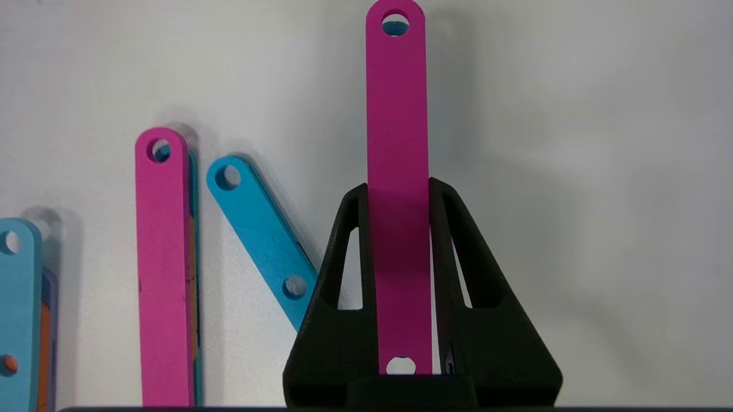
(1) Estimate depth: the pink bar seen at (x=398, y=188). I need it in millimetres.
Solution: roughly 121 millimetres
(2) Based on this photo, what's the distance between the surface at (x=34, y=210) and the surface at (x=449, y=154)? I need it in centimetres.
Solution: roughly 18 centimetres
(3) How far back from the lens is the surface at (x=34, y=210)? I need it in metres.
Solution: roughly 0.16 metres
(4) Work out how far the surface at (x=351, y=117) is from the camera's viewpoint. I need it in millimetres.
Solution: roughly 149 millimetres
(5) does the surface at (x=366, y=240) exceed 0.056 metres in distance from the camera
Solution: yes
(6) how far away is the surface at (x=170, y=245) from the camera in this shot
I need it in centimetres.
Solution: roughly 14 centimetres
